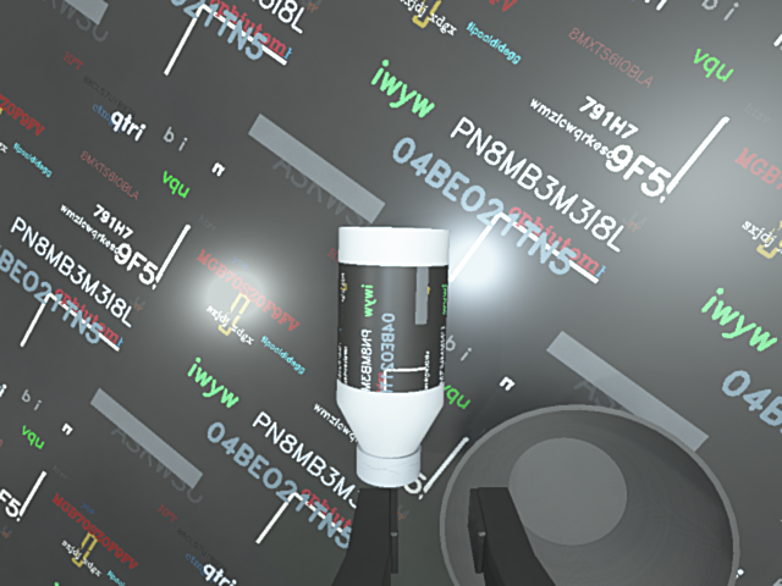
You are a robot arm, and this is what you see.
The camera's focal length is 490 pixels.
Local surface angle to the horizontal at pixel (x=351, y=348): 33°
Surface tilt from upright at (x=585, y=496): 90°
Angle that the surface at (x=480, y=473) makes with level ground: 54°
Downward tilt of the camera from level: 77°
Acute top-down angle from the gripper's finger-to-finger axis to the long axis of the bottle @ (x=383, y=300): 88°
